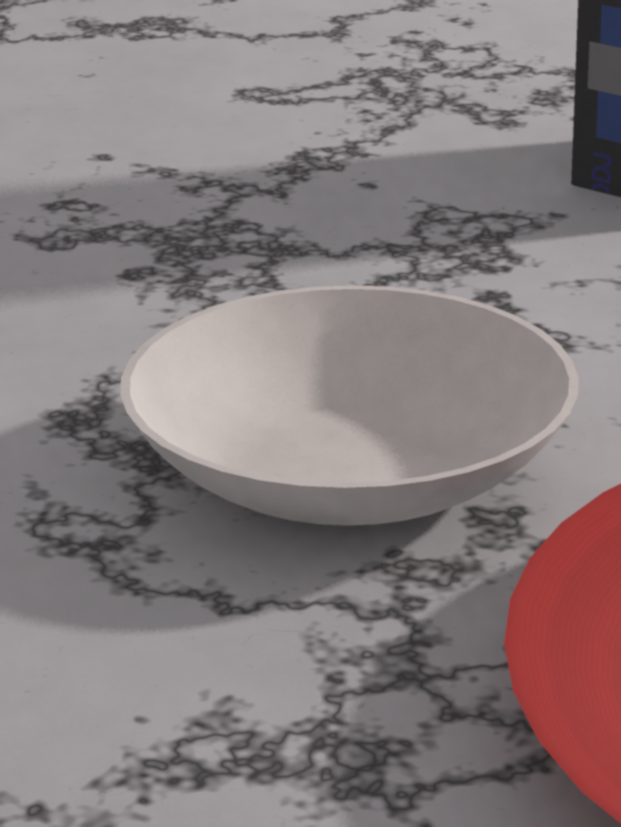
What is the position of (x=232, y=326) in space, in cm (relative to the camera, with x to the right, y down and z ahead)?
(-2.6, -2.9, 79.6)

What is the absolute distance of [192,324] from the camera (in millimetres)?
787

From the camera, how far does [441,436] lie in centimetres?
77.3

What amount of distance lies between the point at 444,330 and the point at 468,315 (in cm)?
1.0

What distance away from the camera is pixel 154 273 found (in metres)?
0.906

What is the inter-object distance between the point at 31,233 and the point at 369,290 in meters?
0.193

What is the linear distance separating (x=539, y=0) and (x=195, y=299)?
406mm

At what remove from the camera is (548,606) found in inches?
25.35

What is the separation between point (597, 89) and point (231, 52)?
0.249 m

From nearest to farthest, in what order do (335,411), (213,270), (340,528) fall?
(340,528), (335,411), (213,270)

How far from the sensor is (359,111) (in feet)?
3.504

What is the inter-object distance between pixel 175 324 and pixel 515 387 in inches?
4.52

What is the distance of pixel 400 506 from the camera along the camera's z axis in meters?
0.694

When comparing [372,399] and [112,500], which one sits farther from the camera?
[372,399]

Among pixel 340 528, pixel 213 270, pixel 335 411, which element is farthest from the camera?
pixel 213 270

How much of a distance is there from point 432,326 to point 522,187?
197 mm

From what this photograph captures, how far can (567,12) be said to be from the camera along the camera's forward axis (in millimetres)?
1196

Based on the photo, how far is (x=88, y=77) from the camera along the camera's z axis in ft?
3.663

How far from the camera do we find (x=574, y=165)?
38.45 inches

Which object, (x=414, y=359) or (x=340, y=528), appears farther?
(x=414, y=359)

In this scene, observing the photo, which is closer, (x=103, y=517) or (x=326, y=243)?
(x=103, y=517)

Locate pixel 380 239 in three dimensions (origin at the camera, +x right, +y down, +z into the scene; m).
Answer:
(0.028, -0.069, 0.933)

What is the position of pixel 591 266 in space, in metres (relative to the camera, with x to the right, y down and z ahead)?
(0.108, -0.057, 0.906)
